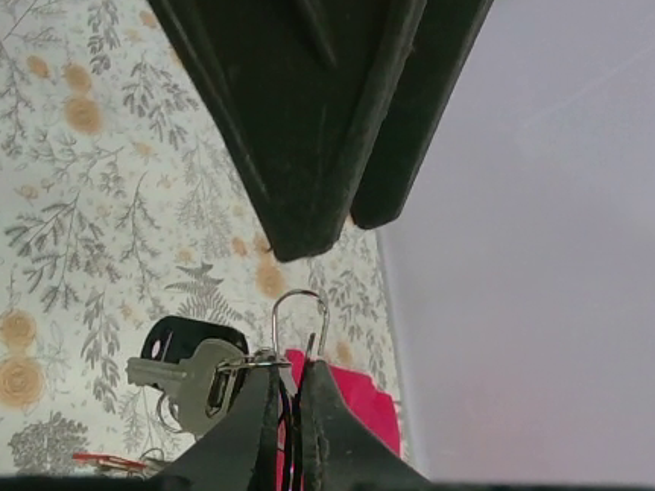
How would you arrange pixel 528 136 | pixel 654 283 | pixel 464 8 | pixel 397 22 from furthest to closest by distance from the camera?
pixel 528 136 > pixel 654 283 > pixel 464 8 > pixel 397 22

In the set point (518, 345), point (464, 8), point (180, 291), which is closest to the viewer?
point (464, 8)

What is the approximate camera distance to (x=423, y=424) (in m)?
0.818

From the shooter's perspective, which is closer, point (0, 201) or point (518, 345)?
point (0, 201)

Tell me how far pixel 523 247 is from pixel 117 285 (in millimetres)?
511

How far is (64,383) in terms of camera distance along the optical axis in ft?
1.501

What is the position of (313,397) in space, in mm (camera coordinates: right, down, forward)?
(-3, 29, 113)

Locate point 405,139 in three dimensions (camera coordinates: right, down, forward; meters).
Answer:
(0.020, -0.027, 0.156)

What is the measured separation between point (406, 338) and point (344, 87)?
78.9 cm

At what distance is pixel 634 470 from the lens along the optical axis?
641 mm

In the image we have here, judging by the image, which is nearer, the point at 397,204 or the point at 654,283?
the point at 397,204

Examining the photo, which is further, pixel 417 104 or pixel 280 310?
pixel 280 310

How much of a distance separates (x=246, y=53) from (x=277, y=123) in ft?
0.042

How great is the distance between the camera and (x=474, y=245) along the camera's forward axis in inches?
32.60

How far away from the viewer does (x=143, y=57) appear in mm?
653

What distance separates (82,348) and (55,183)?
14.9cm

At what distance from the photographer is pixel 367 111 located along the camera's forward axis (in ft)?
0.342

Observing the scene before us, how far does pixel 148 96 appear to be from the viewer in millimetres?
637

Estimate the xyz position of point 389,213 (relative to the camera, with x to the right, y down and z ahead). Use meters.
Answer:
(0.016, -0.008, 0.161)

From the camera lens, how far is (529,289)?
2.505 ft

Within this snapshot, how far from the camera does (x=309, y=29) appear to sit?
0.334 feet

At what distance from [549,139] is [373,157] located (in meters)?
0.700

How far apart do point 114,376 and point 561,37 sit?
696mm
